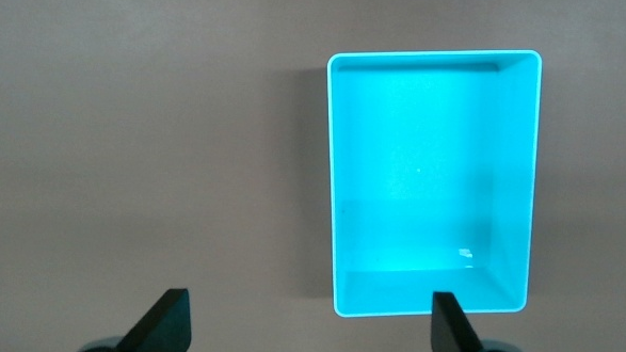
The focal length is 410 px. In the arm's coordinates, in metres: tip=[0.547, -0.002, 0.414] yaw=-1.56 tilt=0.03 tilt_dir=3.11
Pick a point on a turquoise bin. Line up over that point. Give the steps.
Turquoise bin: pixel (435, 129)
Where the gripper would land: (329, 163)
Error right in the image ≈ 0.139 m
Error up in the image ≈ 0.027 m
Image right, in the arm's axes = (cos(yaw), sin(yaw)) = (cos(-1.56), sin(-1.56)) = (0.011, -1.000)
Image up, in the arm's axes = (-sin(yaw), cos(yaw)) = (1.000, 0.011)
Move = error right × image right + error up × image up = 0.139 × (0.011, -1.000) + 0.027 × (1.000, 0.011) = (0.029, -0.139) m
Goal = tip + move = (0.547, -0.002) + (0.029, -0.139) = (0.576, -0.141) m
Length of the move = √(0.029² + (-0.139)²) = 0.142 m
Lined up already (within 0.02 m)? 0.142 ≥ 0.02, so no
